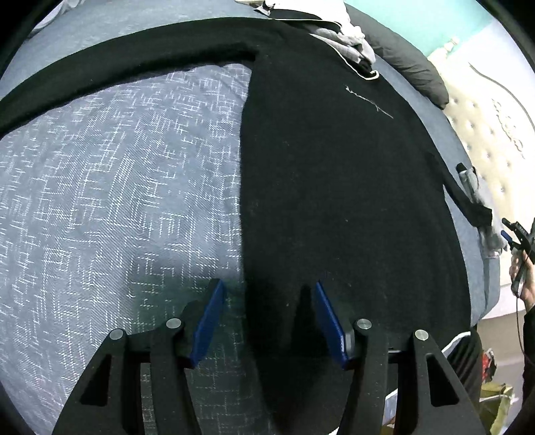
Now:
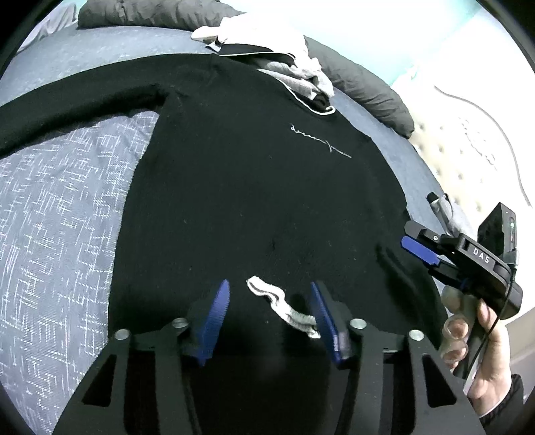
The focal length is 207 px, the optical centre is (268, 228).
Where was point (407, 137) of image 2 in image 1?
[441, 108]
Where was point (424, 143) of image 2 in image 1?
[458, 116]
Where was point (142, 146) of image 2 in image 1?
[241, 90]
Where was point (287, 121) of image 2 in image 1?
[341, 82]
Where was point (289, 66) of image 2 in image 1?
[337, 33]
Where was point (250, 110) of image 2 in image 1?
[314, 71]
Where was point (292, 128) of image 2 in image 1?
[346, 88]
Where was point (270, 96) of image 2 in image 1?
[325, 60]
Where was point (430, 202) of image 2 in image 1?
[459, 172]
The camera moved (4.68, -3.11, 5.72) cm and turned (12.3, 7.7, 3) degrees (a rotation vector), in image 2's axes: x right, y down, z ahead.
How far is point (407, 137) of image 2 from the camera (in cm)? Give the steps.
Same point in image 1: (441, 108)
Lens distortion: too large to triangulate
Depth ≈ 93.9 cm
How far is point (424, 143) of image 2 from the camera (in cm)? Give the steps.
Same point in image 1: (458, 116)
Lens distortion: too large to triangulate
Depth ≈ 86.9 cm
